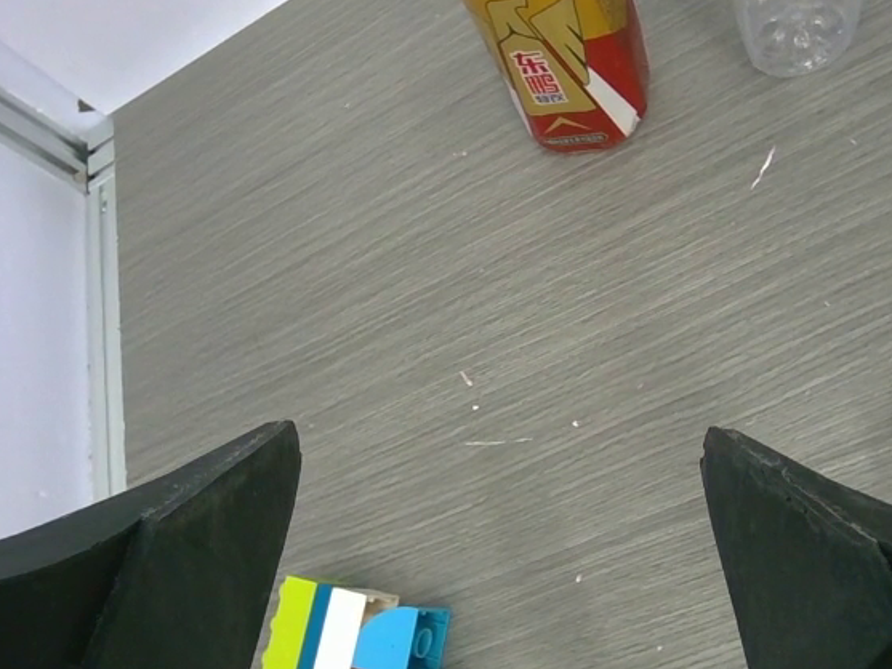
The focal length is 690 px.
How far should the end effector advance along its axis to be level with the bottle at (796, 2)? 300 millimeters.
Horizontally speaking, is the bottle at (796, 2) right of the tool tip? Yes.
